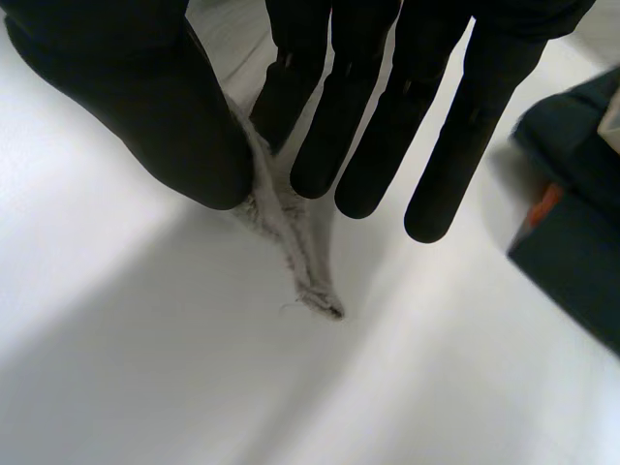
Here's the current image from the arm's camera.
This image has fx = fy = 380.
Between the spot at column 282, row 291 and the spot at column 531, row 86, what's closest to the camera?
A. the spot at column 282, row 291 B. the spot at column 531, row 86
A.
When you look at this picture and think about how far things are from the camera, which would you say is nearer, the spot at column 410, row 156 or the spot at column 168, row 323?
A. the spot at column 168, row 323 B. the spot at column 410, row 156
A.
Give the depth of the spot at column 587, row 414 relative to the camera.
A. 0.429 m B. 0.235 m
B.
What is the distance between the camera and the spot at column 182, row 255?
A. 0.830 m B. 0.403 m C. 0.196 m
C.
